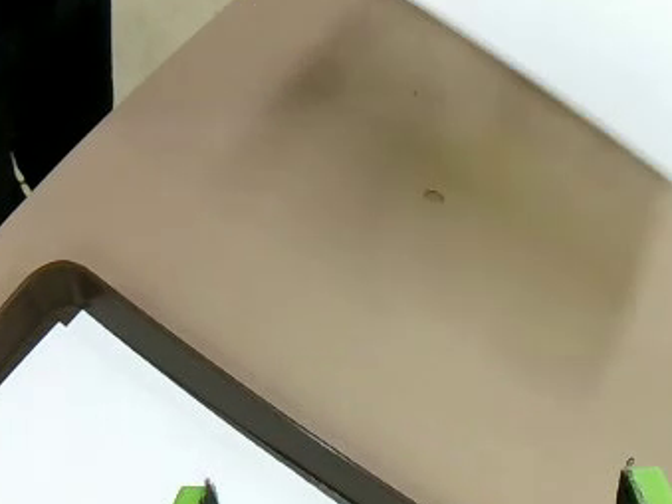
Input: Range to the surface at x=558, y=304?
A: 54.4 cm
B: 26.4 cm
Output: A
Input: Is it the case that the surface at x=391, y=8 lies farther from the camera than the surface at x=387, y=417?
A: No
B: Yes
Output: B
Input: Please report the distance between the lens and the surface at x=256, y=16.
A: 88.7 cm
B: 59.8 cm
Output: B
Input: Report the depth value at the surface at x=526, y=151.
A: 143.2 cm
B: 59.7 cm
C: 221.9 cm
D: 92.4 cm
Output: B
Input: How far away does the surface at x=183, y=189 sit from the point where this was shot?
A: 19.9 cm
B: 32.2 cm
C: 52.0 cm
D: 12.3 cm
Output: C
